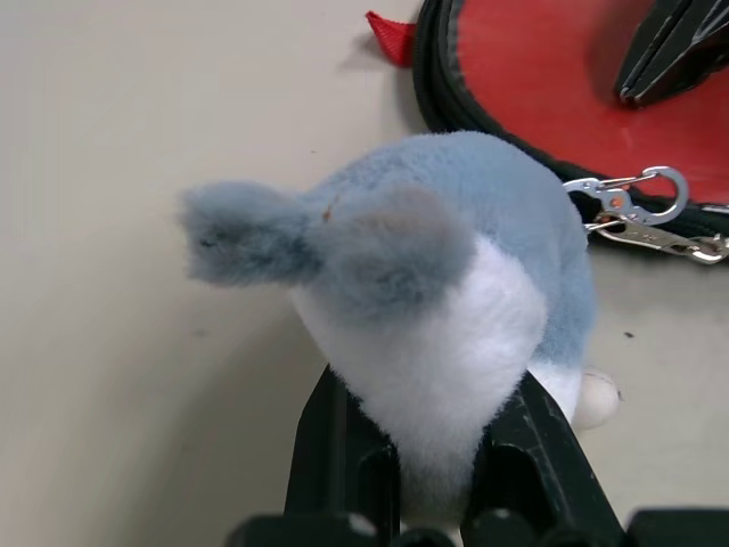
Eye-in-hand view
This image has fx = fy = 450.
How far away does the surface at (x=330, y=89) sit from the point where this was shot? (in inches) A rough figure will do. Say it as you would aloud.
Seven inches.
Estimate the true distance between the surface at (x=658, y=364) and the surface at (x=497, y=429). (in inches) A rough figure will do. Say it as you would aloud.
Three inches.
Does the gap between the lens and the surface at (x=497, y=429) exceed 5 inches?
No.
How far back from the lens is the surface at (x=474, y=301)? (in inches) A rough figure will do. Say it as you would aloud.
Two inches.
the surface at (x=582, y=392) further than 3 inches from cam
Yes.
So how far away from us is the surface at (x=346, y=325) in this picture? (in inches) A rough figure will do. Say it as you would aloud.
Two inches.
